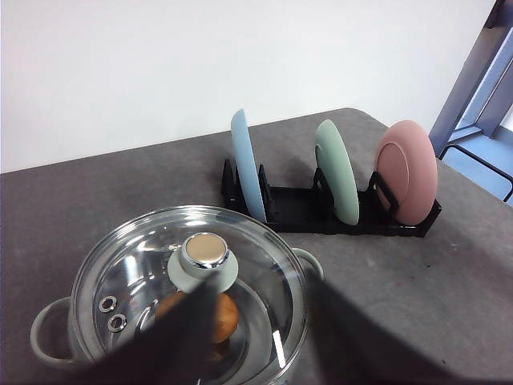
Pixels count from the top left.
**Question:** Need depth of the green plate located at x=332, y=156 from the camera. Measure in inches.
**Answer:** Close to 23.2 inches.

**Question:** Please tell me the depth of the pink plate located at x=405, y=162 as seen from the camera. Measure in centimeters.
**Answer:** It's 64.3 centimeters away.

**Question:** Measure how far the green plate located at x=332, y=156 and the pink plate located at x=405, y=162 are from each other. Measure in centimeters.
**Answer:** Looks like 14.8 centimeters.

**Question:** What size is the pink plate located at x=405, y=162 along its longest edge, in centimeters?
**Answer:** Looks like 17.7 centimeters.

